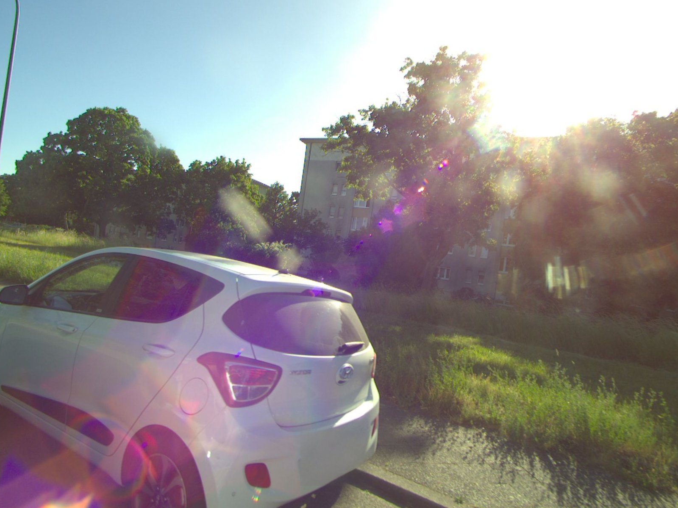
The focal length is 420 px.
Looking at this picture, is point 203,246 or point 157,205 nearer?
point 157,205

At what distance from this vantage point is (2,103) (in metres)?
12.6

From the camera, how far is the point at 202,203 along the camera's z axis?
171 ft

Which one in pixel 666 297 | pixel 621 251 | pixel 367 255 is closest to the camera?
pixel 621 251

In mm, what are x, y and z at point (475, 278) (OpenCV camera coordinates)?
(13959, 2400, 42721)

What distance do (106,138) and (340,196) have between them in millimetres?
27073

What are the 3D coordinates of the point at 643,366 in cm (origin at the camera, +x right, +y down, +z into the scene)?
(725, 259, 991)

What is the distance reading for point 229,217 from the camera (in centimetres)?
5281

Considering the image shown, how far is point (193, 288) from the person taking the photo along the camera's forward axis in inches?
92.8

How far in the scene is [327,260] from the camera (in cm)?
3501

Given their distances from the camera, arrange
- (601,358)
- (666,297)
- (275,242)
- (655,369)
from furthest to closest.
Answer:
(275,242) → (666,297) → (601,358) → (655,369)

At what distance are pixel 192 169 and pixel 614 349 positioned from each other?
54136mm

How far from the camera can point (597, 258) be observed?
69.4 ft

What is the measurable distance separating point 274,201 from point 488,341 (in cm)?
6138

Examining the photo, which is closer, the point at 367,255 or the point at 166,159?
the point at 367,255

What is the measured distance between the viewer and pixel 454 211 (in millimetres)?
16938

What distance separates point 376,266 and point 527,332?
64.6ft

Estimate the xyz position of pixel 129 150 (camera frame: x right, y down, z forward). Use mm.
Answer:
(-24351, -11597, 48844)

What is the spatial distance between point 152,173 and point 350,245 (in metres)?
31.9

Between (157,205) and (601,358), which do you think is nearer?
(601,358)

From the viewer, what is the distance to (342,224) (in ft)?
163

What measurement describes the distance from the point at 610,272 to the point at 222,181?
43588mm

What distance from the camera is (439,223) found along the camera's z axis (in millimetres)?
18663
